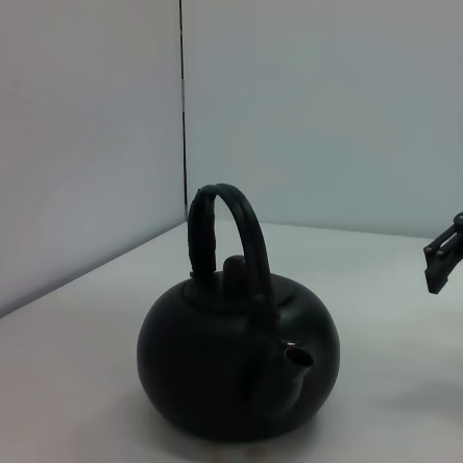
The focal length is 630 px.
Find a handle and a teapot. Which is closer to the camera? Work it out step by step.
Handle: pixel (201, 209), depth ≈ 41.0 cm
Teapot: pixel (239, 346), depth ≈ 36.3 cm
Depths: 36.3 < 41.0
Closer to the camera: teapot
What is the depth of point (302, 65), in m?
0.850
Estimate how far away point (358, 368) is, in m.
0.495
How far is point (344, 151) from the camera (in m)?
0.870
